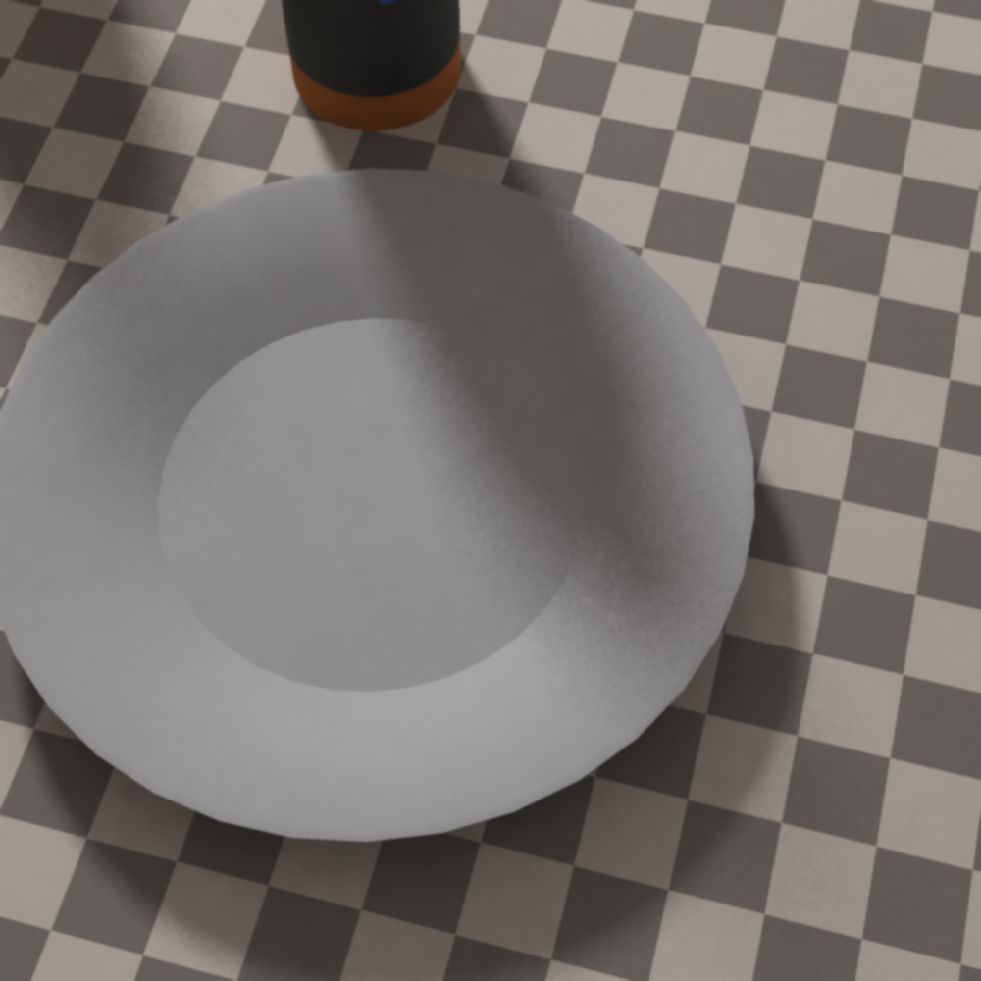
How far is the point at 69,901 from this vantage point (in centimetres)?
40.5

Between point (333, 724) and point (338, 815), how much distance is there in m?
0.027

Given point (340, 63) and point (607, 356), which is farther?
point (340, 63)

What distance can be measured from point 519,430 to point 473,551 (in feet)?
0.128

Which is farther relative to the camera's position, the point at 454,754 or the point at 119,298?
the point at 119,298

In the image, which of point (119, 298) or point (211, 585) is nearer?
point (211, 585)

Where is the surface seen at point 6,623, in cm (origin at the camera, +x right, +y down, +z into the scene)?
(-11.9, 3.3, 42.1)

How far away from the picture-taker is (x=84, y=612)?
428 millimetres

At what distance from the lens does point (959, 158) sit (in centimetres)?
51.5

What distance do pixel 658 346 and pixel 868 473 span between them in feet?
0.216

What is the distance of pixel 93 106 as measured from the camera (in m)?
0.527

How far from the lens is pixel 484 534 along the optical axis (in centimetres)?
44.9

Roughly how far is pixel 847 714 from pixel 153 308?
0.708 ft

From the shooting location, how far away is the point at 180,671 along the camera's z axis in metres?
0.424

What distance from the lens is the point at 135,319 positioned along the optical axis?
471 mm

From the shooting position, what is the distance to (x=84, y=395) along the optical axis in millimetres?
460

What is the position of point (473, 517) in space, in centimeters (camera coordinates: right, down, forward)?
(-0.5, 0.7, 45.1)
